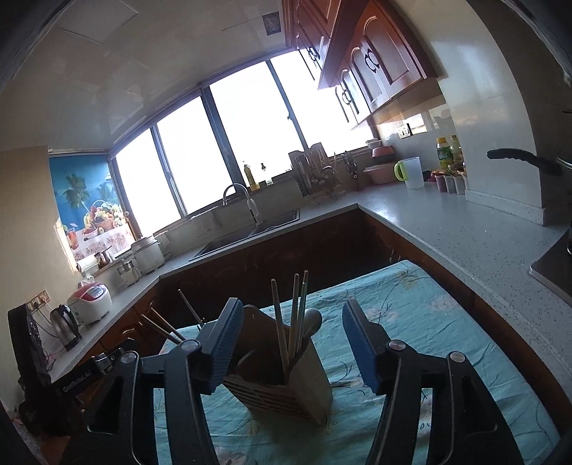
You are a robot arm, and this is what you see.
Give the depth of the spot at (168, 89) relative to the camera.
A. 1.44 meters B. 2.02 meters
A
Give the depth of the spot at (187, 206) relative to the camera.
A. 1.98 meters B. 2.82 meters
A
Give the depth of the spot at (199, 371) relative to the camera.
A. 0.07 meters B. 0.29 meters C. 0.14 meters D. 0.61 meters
A
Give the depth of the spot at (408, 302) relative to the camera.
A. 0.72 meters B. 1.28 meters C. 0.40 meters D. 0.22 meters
C
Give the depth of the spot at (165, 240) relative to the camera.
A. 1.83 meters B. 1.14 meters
A
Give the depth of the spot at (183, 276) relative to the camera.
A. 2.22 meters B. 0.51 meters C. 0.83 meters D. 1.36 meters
D
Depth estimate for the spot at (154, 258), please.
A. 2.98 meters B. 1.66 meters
B
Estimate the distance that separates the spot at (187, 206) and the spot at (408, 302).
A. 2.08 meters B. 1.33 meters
A
